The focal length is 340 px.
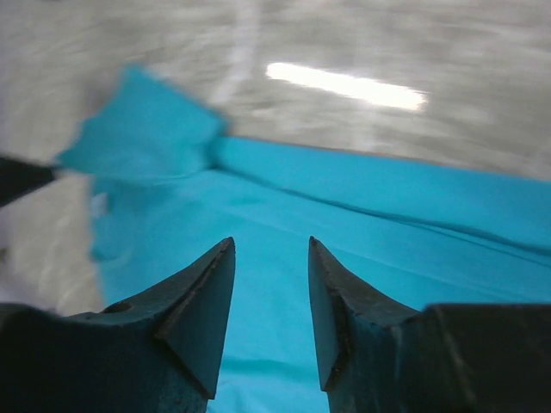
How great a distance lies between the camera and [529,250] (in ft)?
0.694

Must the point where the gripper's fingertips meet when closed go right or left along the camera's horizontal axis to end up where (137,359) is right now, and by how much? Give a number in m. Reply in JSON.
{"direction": "left", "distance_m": 0.018}

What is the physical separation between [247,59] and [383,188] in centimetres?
15.7

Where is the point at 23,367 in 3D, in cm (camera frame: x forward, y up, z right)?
(3.5, -1.7, -2.7)

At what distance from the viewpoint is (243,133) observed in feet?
0.999

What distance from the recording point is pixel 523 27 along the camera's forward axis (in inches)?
7.61

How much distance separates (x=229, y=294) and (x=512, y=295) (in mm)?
195

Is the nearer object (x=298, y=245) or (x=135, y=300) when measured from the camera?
(x=135, y=300)

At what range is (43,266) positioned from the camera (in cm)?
55.6

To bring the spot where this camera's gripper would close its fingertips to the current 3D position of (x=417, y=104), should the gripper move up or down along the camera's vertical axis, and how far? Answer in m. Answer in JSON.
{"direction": "up", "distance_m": 0.087}

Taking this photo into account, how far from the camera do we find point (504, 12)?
0.643ft

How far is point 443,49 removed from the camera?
21.4cm

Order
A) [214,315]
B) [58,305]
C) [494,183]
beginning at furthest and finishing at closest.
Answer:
[58,305] > [494,183] > [214,315]

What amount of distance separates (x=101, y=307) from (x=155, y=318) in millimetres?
504

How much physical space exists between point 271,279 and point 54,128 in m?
0.372

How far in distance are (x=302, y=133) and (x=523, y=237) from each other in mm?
170

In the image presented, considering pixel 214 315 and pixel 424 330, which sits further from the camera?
pixel 214 315

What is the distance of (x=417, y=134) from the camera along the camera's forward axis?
9.16 inches

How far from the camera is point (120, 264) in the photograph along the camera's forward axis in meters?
0.439

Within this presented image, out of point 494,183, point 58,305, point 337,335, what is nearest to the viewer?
point 337,335

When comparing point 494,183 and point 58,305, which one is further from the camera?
point 58,305

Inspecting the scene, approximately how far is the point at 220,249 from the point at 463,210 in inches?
6.87

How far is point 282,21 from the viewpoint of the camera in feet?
0.868

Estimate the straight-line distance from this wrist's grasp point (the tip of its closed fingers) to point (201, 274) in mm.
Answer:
52

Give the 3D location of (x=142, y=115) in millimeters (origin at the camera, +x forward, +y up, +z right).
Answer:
(358, 95, -149)

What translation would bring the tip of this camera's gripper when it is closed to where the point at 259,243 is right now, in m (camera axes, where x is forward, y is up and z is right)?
(0.170, -0.018, -0.016)

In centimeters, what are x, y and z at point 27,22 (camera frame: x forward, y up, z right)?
(43.7, 23.7, -33.2)
